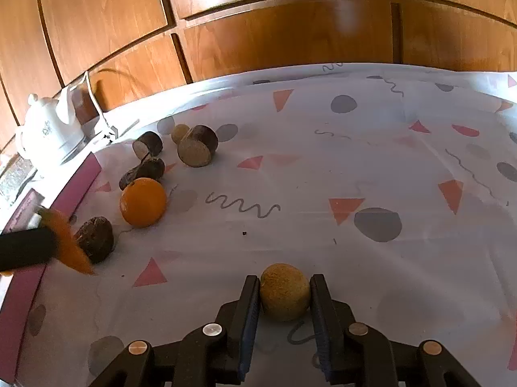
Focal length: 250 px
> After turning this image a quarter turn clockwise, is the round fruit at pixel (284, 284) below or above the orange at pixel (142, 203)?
Below.
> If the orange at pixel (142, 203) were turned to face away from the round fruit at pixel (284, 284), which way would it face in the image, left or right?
Left.
